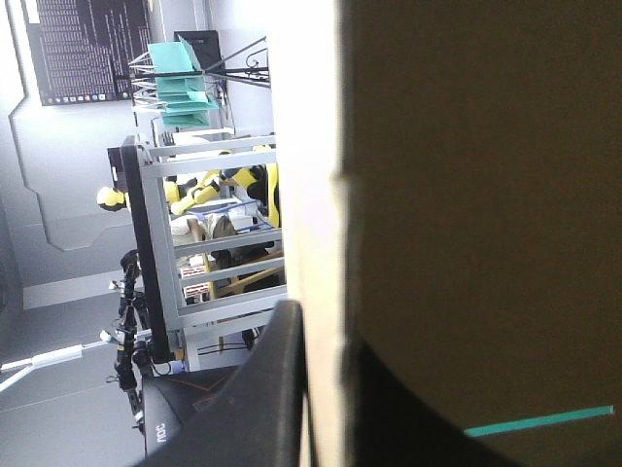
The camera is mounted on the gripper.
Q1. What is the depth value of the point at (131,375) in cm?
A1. 185 centimetres.

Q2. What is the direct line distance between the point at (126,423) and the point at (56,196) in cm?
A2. 265 centimetres.

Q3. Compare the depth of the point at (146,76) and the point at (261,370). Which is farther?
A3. The point at (146,76).

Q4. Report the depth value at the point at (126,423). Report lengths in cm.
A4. 357 centimetres.

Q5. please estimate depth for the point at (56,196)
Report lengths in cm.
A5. 510 centimetres.

